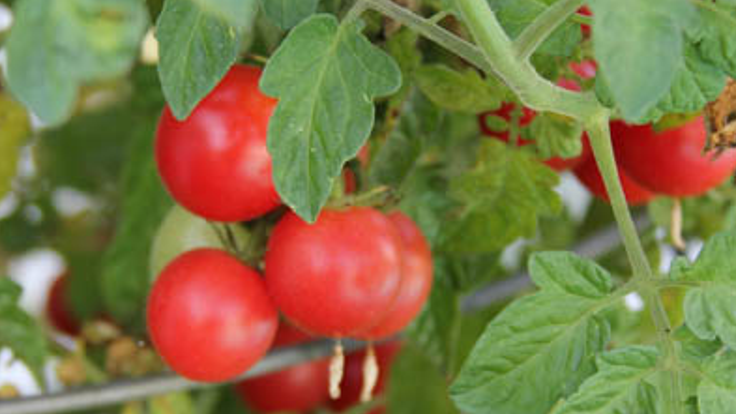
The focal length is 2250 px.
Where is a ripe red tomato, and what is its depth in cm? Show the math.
Position in the image: (221, 150)
Opposite edges: (208, 218), (238, 64)
Size in pixels = sqrt((238 - 208)^2 + (218 - 64)^2) = 157 px
Actual size ≈ 3.4 cm
Distance from the camera = focal length * actual size / size in pixels = 2250 * 3.4 / 157 = 48.7 cm
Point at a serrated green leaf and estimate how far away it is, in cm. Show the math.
Position in the image: (321, 105)
Opposite edges: (296, 214), (341, 25)
Size in pixels = sqrt((341 - 296)^2 + (214 - 25)^2) = 194 px
Actual size ≈ 3.8 cm
Distance from the camera = focal length * actual size / size in pixels = 2250 * 3.8 / 194 = 44.1 cm
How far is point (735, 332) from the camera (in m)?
0.431
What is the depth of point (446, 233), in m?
0.543
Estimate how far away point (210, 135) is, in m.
0.479
